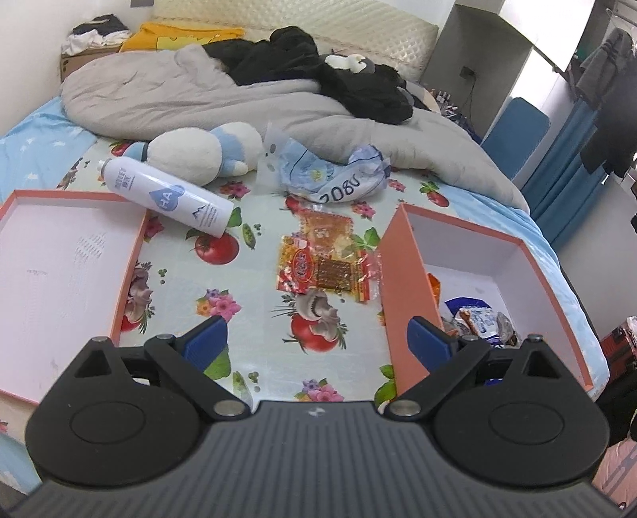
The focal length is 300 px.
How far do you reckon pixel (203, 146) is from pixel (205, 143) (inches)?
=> 0.3 in
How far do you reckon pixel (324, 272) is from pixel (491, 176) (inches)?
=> 28.0 in
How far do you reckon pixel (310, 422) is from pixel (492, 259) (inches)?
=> 23.4 in
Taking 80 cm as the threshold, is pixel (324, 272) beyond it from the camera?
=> no
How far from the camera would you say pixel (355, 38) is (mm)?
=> 1478 mm
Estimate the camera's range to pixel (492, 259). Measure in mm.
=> 531 mm
